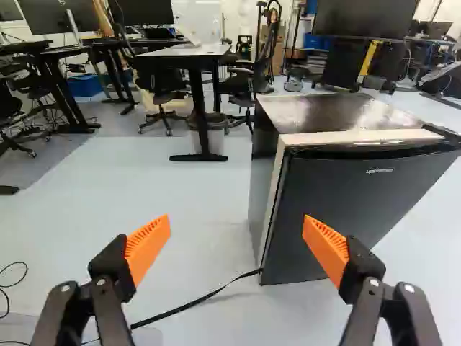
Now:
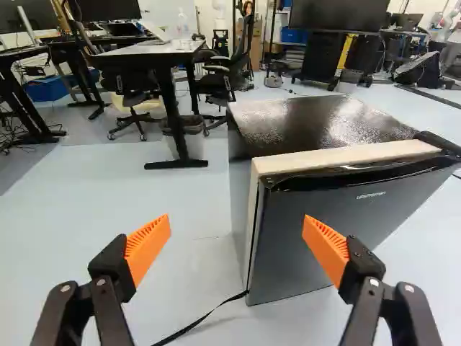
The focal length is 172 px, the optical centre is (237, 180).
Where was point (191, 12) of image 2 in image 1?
[219, 19]
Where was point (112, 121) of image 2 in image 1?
[142, 117]
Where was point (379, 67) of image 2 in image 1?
[403, 75]
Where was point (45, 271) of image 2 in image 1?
[80, 240]
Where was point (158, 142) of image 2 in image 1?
[182, 137]
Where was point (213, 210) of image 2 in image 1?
[231, 200]
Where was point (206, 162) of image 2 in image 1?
[225, 157]
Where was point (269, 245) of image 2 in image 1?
[287, 213]
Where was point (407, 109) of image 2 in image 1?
[431, 118]
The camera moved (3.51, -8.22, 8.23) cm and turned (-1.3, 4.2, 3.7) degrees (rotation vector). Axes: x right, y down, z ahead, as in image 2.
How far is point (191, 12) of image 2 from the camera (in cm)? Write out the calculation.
Match in image 1: (219, 19)
Lens distortion: small
Without the rotation = (219, 19) rotated by (1.3, -4.2, -3.7) degrees = (195, 11)
Parallax in x = 195 - 191 = 4 px, too small to triangulate
Depth by eye ≈ 350.9 cm
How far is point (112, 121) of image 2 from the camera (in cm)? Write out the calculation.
Match in image 1: (142, 117)
Lens distortion: small
Without the rotation = (142, 117) rotated by (1.3, -4.2, -3.7) degrees = (120, 117)
Parallax in x = 120 - 112 = 8 px, too small to triangulate
Depth by eye ≈ 230.7 cm
